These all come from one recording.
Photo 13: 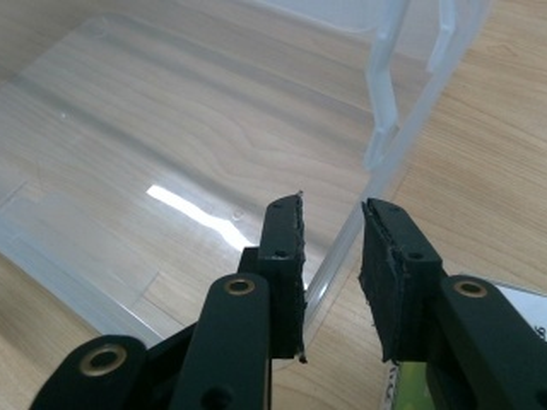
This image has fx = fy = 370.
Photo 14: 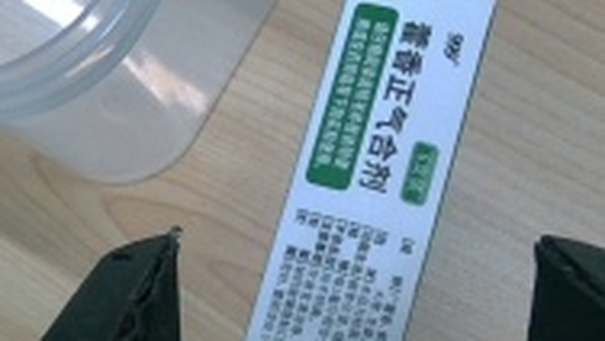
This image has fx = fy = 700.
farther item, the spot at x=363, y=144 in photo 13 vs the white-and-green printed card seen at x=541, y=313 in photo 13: the spot at x=363, y=144 in photo 13
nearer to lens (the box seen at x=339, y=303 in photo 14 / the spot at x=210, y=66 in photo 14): the box seen at x=339, y=303 in photo 14
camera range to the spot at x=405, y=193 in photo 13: 21.8 centimeters
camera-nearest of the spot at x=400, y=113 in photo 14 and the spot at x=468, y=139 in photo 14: the spot at x=400, y=113 in photo 14
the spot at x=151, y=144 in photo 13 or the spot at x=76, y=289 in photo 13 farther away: the spot at x=151, y=144 in photo 13
